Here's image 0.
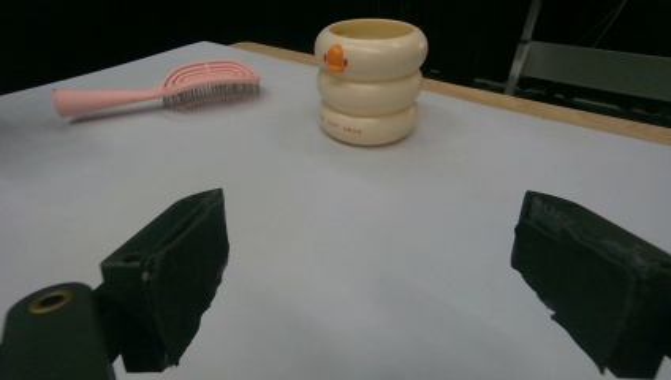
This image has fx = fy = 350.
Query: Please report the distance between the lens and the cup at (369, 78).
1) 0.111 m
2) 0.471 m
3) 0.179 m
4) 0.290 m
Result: 4
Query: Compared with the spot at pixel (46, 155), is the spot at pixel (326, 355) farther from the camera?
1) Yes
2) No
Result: 2
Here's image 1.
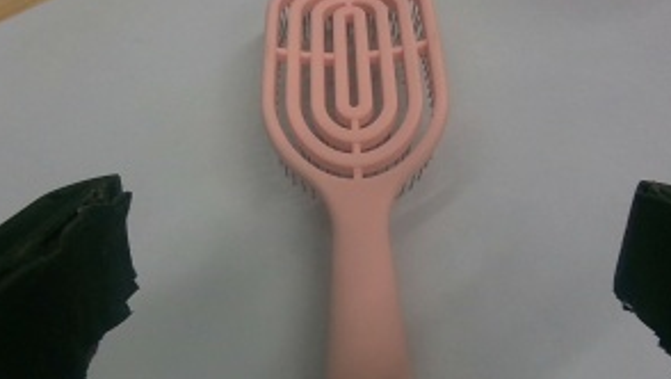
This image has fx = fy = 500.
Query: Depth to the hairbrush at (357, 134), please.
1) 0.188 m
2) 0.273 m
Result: 1
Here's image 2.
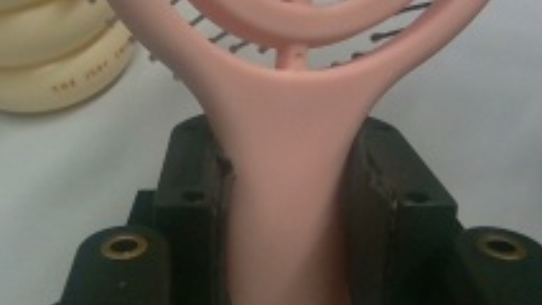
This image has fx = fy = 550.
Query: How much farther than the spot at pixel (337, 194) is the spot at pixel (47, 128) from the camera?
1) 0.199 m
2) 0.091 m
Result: 1
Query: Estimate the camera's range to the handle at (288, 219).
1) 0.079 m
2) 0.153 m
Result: 1
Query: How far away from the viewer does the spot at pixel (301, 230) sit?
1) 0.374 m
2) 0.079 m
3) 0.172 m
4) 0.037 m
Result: 2
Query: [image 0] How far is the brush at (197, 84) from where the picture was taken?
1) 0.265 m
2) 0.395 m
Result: 2
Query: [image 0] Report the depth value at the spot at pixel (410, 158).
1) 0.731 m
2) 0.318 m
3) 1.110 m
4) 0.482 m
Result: 2
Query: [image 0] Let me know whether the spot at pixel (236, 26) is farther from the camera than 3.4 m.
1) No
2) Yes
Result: 1
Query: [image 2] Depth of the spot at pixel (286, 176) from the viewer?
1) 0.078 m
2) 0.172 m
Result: 1
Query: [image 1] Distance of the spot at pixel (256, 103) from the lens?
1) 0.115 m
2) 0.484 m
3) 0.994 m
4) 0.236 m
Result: 4
